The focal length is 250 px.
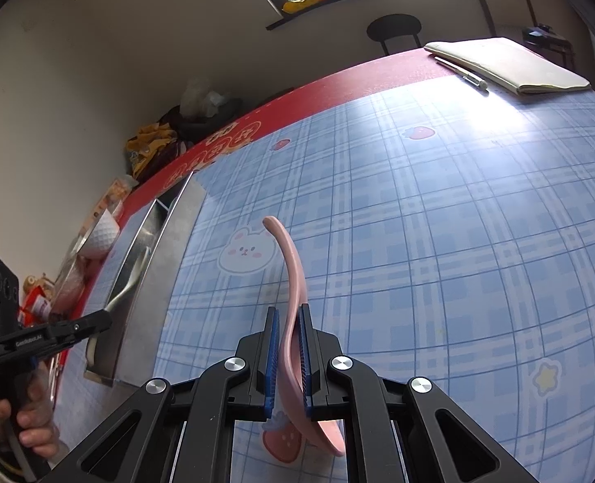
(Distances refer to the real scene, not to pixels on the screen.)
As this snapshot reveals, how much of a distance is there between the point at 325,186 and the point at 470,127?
0.483 feet

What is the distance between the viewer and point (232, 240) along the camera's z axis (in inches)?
9.24

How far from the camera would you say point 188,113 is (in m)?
1.02

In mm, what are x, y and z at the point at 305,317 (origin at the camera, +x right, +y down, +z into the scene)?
(3, 33, 107)

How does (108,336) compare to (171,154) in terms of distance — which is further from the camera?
(171,154)

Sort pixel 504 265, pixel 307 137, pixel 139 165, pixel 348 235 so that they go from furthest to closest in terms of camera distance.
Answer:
1. pixel 139 165
2. pixel 307 137
3. pixel 348 235
4. pixel 504 265

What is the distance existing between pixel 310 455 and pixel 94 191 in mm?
1172

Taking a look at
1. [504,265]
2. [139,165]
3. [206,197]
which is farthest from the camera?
[139,165]

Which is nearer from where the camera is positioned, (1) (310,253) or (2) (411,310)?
(2) (411,310)

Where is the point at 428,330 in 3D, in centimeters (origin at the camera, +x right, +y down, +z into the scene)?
(6.4, 4.2, 10.5)

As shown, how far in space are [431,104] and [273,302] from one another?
0.25 m

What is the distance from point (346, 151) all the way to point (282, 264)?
12.9cm

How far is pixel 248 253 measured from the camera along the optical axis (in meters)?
0.21

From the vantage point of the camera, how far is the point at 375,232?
0.16m

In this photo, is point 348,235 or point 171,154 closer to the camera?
point 348,235

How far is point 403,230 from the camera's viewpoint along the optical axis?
0.15 meters

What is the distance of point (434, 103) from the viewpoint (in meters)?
0.21

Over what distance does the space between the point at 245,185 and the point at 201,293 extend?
0.471 feet

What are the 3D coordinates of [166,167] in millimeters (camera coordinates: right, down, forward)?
(-398, -232, 679)

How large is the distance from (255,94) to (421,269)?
4.267 feet

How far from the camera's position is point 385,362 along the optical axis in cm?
10.7

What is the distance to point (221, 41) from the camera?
910 mm

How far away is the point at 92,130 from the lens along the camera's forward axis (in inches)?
31.37
